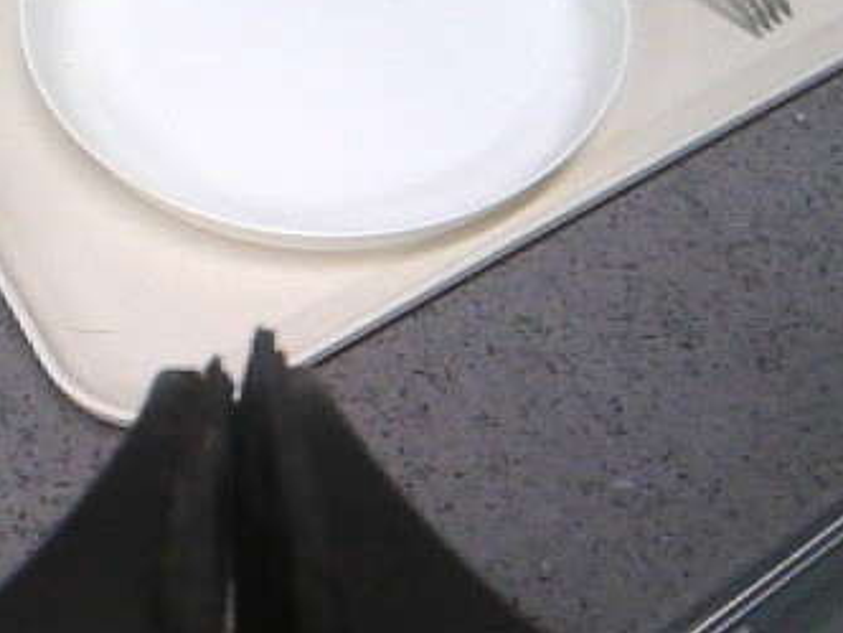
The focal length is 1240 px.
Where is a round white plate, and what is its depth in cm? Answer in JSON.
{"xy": [328, 26], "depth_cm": 39.1}
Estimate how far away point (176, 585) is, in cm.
8.0
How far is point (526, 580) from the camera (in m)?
0.290
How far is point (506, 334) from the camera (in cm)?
32.9
